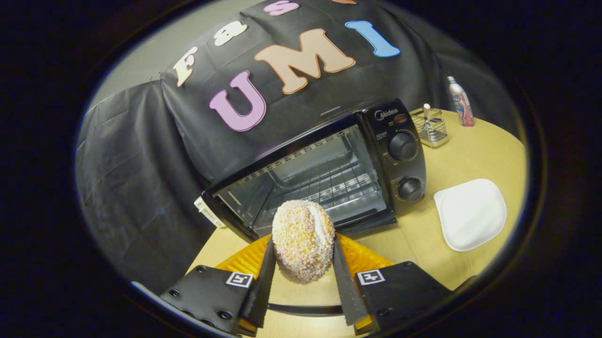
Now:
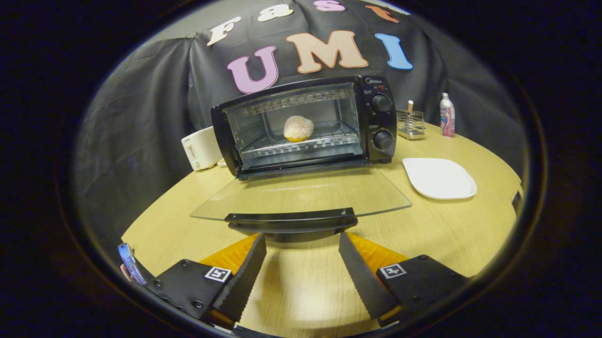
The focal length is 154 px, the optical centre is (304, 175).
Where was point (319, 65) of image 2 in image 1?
[304, 79]
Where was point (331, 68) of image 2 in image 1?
[318, 79]
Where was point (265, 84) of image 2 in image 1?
[256, 117]
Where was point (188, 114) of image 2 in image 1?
[193, 166]
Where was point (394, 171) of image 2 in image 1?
[425, 214]
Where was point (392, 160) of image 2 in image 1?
[421, 196]
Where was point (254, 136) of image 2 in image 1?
[263, 197]
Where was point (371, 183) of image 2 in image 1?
[401, 242]
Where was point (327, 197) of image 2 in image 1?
hidden
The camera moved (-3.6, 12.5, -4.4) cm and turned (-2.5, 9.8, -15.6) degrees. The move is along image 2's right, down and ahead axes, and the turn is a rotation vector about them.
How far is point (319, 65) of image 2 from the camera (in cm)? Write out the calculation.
Match in image 1: (304, 79)
Lens distortion: too large to triangulate
Depth by eye ≈ 55.3 cm
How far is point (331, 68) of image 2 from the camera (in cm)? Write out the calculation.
Match in image 1: (318, 79)
Lens distortion: too large to triangulate
Depth by eye ≈ 55.5 cm
